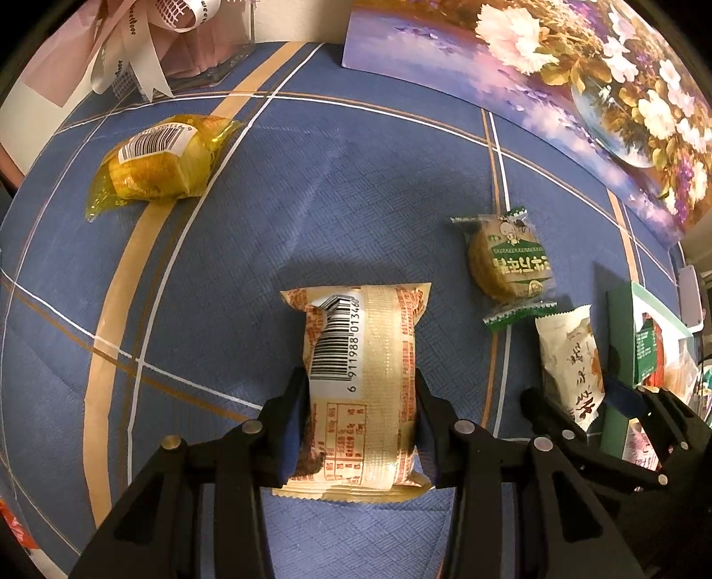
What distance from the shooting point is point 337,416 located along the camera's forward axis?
0.087 m

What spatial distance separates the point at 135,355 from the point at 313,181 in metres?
0.147

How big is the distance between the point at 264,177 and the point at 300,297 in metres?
0.093

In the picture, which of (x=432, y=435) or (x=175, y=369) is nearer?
(x=432, y=435)

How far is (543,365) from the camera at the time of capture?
134 mm

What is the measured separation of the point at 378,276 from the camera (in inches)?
5.59

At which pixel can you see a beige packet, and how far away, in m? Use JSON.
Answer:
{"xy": [361, 392], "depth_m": 0.089}

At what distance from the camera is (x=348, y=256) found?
0.469 feet

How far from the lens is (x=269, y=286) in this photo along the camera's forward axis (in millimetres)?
134

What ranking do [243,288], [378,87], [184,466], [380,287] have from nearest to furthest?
[184,466] < [380,287] < [243,288] < [378,87]

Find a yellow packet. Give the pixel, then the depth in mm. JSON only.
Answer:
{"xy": [156, 165], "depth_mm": 107}

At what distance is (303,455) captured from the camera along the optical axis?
85 mm

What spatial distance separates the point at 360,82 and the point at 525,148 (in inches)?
6.69

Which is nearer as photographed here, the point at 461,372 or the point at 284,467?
the point at 284,467

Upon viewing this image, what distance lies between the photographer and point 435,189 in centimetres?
16.3

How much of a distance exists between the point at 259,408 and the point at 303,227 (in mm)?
97

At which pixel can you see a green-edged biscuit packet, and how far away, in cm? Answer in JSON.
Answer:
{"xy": [510, 263], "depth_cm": 13.1}

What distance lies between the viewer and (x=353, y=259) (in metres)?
0.143

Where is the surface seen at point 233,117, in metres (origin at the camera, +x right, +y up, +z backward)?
(-0.097, 0.150, -0.165)

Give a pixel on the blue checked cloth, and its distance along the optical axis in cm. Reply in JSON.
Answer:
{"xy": [312, 192], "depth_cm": 15.1}

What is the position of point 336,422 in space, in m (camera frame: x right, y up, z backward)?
(-0.006, -0.040, -0.087)
